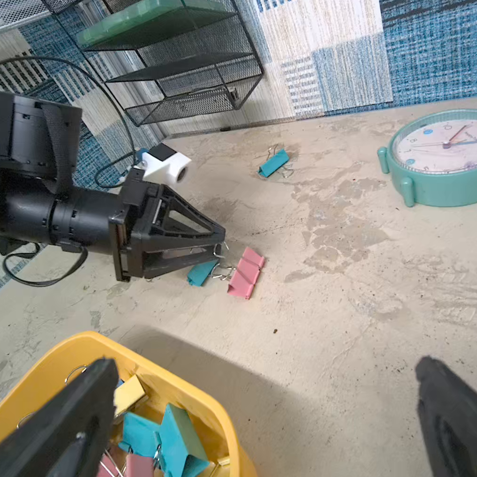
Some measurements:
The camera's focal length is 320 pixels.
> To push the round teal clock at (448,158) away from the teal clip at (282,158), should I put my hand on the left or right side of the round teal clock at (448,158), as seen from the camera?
left
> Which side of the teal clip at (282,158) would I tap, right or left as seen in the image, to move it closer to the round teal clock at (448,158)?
left
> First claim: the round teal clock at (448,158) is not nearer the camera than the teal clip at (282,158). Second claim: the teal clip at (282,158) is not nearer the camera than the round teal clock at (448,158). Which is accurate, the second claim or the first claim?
the second claim
